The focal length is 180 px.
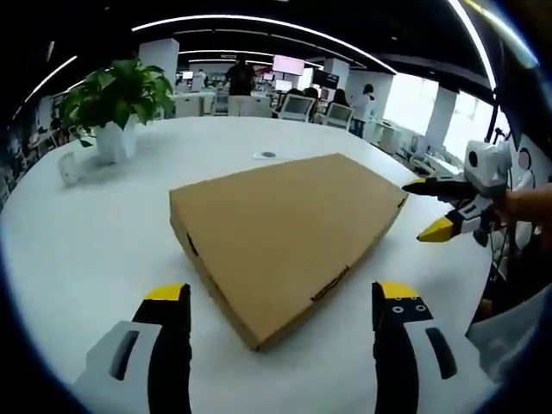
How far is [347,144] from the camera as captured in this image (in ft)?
2.558

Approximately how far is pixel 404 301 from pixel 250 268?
94mm

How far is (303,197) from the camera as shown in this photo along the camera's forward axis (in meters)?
0.181

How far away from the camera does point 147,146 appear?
462 millimetres

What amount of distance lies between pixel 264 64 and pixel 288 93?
4.678m

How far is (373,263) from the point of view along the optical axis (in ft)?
0.790

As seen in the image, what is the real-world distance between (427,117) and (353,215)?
17.868 feet

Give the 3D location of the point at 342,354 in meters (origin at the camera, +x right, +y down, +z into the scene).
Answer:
(0.061, 0.153, 0.132)

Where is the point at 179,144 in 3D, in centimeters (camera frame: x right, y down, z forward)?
(-32.5, -19.2, 48.8)

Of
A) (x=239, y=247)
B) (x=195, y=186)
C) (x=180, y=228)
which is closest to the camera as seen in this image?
(x=239, y=247)

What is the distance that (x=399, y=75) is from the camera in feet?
12.024

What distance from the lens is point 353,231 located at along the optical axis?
15.3 centimetres

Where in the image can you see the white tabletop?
[95,233]

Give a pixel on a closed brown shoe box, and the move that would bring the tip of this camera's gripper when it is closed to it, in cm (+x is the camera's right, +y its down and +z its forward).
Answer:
(285, 233), offset (0.4, -2.9, 1.5)

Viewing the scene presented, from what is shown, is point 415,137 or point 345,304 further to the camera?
point 415,137

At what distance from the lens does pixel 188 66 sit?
4.410 m

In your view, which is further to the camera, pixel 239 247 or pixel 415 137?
pixel 415 137

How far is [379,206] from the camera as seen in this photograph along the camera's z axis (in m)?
0.195

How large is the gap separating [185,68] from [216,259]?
289.29 inches
